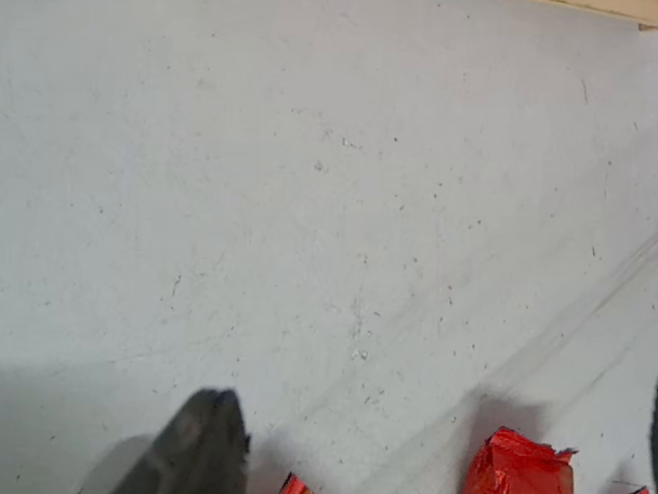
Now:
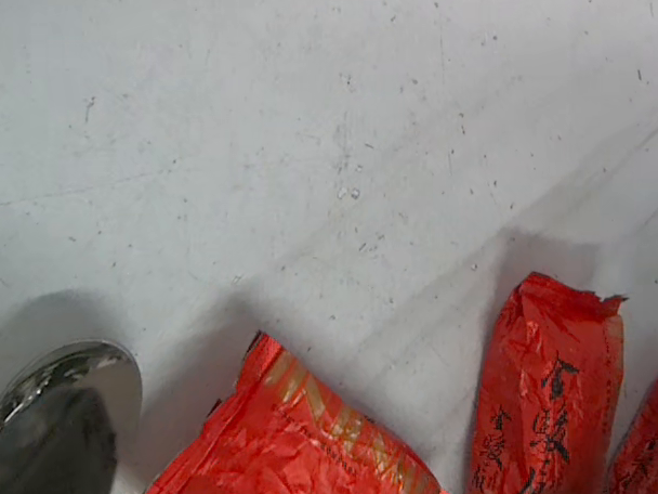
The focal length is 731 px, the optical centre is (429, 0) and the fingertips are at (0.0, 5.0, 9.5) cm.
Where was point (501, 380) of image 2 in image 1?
out of view
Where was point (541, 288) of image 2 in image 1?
[508, 441]
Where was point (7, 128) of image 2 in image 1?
[117, 301]
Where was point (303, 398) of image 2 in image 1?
out of view
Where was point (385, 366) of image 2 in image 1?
out of view
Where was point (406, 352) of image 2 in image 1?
[395, 493]
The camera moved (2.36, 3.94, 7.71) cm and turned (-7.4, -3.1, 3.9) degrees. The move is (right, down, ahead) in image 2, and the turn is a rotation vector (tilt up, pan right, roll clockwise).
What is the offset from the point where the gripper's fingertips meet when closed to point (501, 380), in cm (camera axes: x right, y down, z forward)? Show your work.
Match in image 1: out of view, so can't triangulate
Depth ≈ 27.4 cm
Right of the camera ≈ 2.7 cm
Down from the camera ≈ 13.4 cm
From the fingertips = (right, down, depth) - fingertips = (2.7, 13.4, 27.4) - (0.0, 5.0, 9.5) = (2.7, 8.4, 17.9) cm
Would the fingertips close on that exact spot? no
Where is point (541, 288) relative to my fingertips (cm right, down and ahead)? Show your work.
Match in image 1: (508, 441)
Lens distortion: small, but non-square pixels can throw off triangulation
Depth ≈ 28.1 cm
Right of the camera ≈ 4.3 cm
Down from the camera ≈ 10.4 cm
From the fingertips = (right, down, depth) - fingertips = (4.3, 10.4, 28.1) - (0.0, 5.0, 9.5) = (4.3, 5.4, 18.6) cm
Would the fingertips close on that exact spot? no
